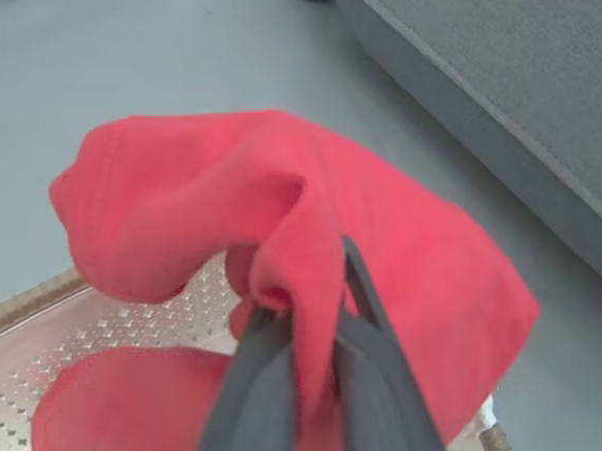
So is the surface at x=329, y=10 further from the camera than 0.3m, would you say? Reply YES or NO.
YES
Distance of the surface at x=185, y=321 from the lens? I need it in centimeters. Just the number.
34.1
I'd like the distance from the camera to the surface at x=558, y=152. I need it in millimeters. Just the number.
365
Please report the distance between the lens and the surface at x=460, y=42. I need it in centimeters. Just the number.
38.9
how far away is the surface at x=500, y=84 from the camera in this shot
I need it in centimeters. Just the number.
37.7
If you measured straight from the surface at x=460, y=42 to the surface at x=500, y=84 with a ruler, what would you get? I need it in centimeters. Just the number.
4.7
